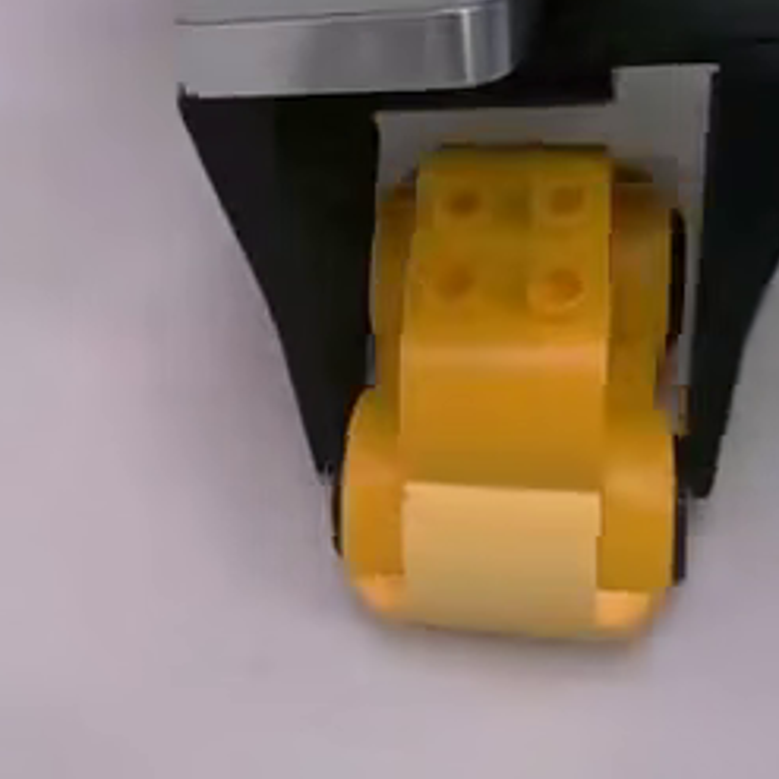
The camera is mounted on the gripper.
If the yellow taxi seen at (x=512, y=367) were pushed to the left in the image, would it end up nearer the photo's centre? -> Yes
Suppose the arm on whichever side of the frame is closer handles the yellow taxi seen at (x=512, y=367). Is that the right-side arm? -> Yes
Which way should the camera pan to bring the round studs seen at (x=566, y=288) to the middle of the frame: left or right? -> Right
